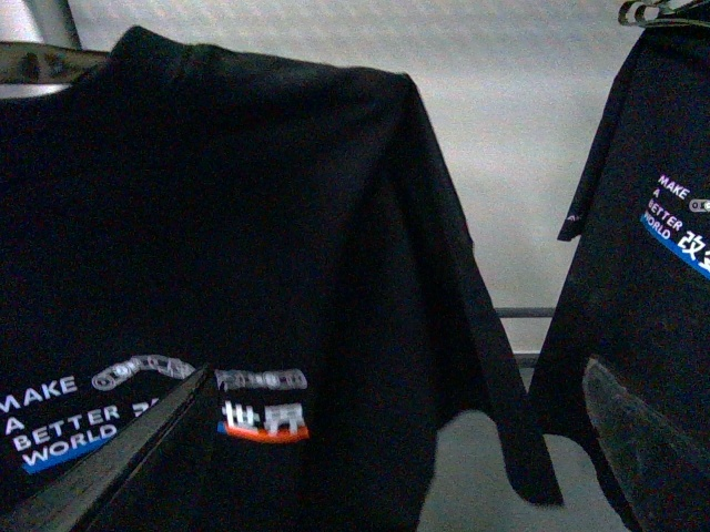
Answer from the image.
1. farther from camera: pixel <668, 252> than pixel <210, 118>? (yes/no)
yes
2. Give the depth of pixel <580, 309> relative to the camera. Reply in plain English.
The camera is separated from pixel <580, 309> by 76.2 cm.
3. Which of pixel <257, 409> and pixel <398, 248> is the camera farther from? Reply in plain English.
Depth comparison of pixel <257, 409> and pixel <398, 248>: the farther is pixel <257, 409>.
